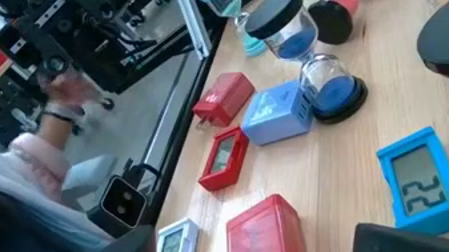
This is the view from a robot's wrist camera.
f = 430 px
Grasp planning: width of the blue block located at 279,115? 6.0 cm
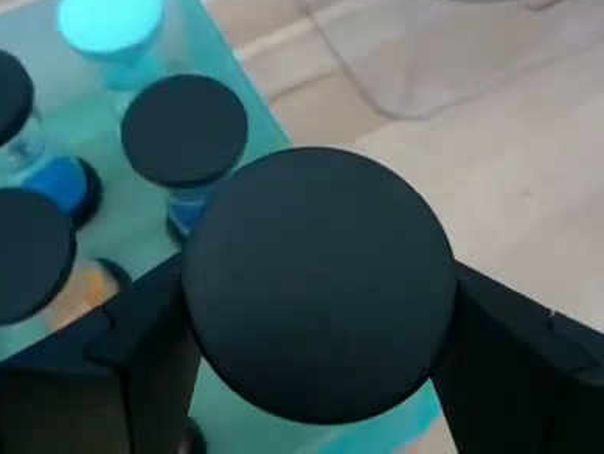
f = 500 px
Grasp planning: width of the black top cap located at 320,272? 4.1 cm
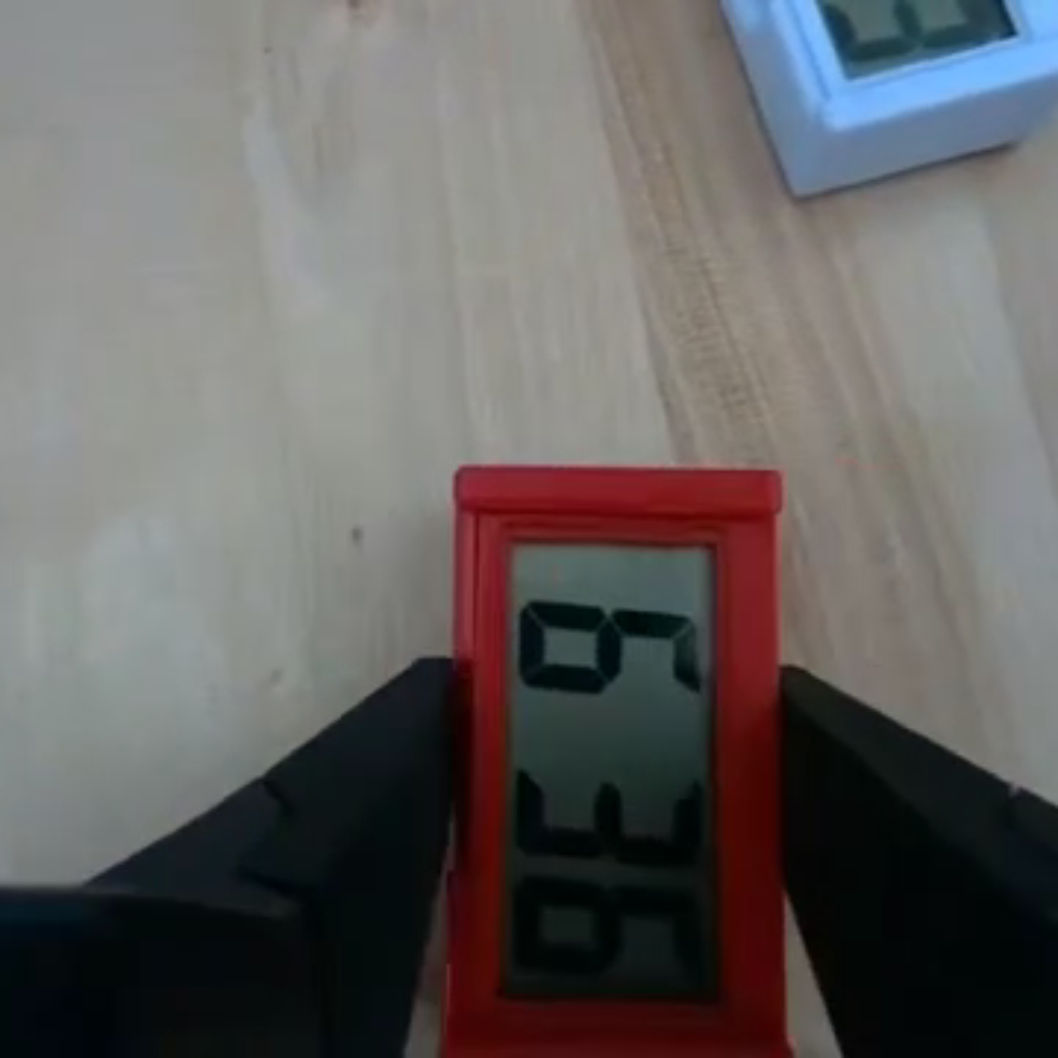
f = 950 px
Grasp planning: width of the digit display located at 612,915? 2.0 cm
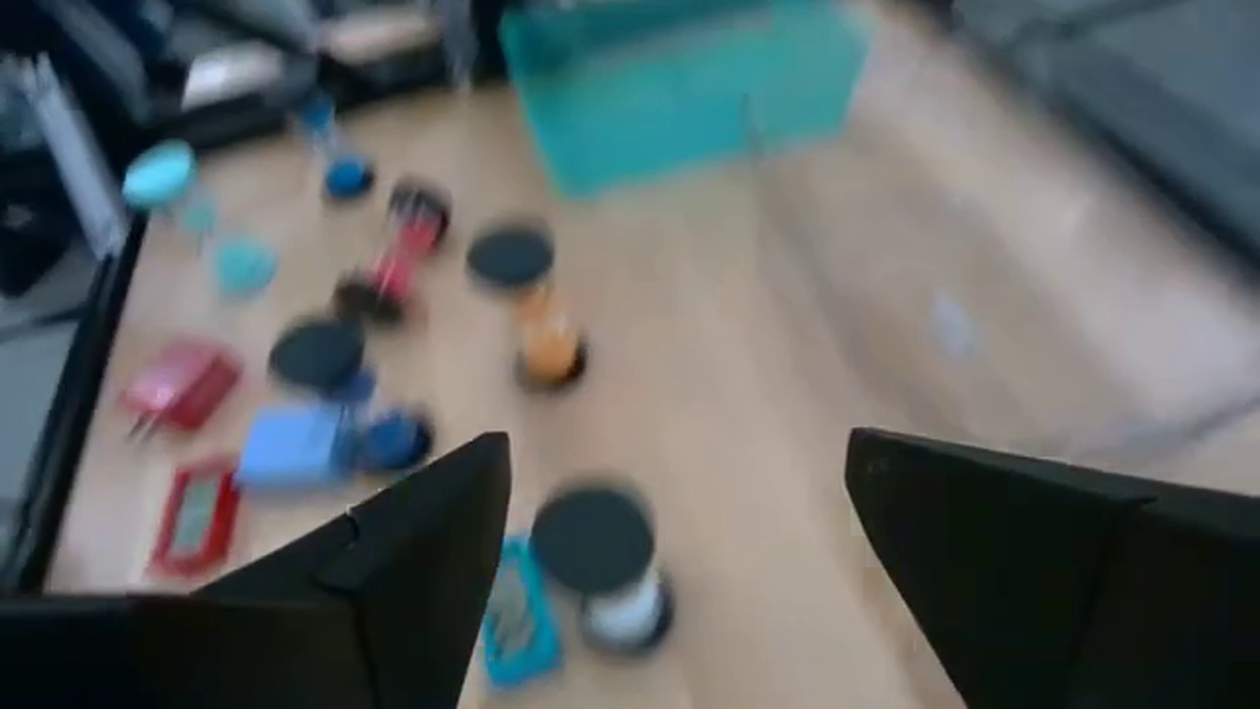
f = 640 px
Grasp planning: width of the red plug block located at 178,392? 4.9 cm
